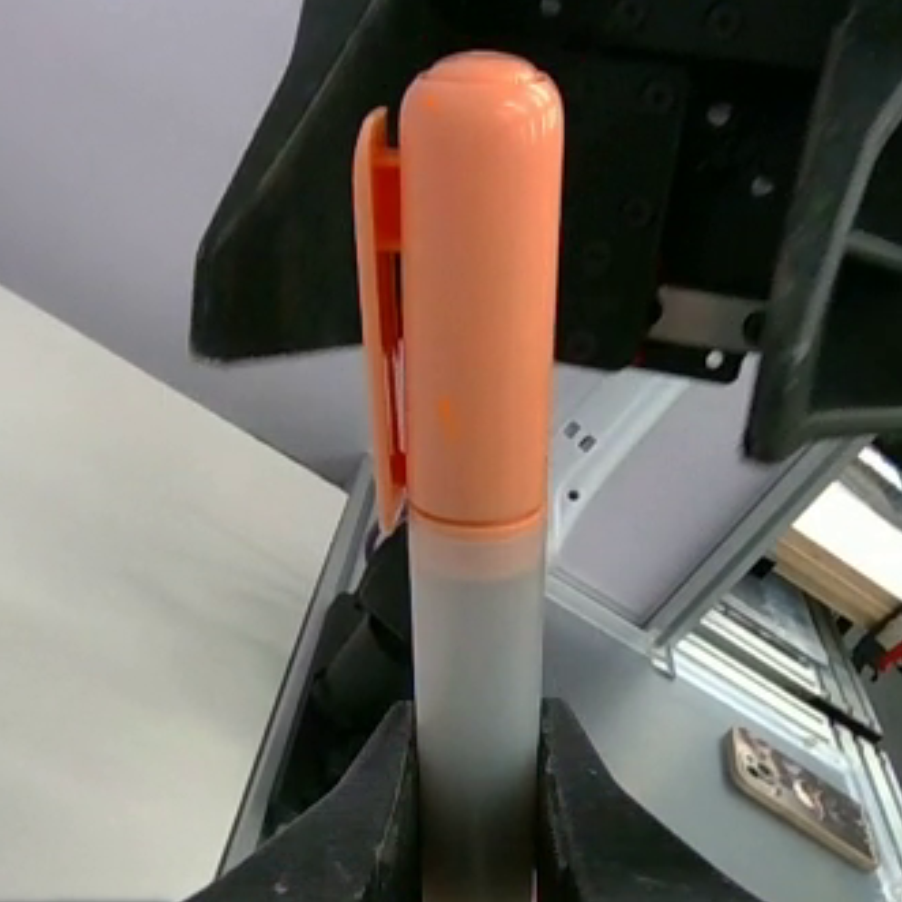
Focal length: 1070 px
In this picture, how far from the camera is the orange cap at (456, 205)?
~89 mm
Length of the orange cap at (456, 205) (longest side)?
~40 mm
